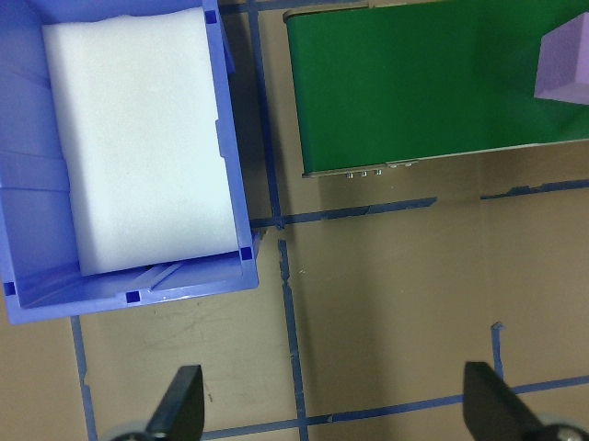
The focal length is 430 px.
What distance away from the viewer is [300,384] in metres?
0.489

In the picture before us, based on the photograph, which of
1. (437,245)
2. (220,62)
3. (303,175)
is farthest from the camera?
(437,245)

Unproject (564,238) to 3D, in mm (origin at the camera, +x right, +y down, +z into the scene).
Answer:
(307, 20, 490)

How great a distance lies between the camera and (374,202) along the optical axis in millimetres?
479

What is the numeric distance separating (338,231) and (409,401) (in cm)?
21.6

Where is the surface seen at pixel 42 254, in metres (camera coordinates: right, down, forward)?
(-0.229, 0.031, 0.380)

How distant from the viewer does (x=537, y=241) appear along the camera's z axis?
1.604ft

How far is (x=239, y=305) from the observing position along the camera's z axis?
0.481m

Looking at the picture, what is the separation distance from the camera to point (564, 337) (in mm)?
498

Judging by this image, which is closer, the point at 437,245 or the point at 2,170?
the point at 2,170

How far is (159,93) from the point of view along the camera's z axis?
1.425 feet

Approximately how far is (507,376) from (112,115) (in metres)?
0.526

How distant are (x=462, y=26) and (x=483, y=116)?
88 mm

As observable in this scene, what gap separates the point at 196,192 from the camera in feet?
1.444

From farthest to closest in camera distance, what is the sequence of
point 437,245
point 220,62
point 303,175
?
1. point 437,245
2. point 303,175
3. point 220,62

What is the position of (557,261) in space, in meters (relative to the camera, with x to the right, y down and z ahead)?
(0.299, 0.047, 0.491)

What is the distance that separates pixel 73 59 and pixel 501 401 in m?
0.474

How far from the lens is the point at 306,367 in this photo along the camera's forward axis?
1.603 feet

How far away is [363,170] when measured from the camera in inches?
16.30

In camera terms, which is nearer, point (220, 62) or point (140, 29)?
point (220, 62)

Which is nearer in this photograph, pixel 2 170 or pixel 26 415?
pixel 2 170

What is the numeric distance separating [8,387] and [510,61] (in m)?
0.633

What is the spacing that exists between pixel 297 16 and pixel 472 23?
0.548 ft
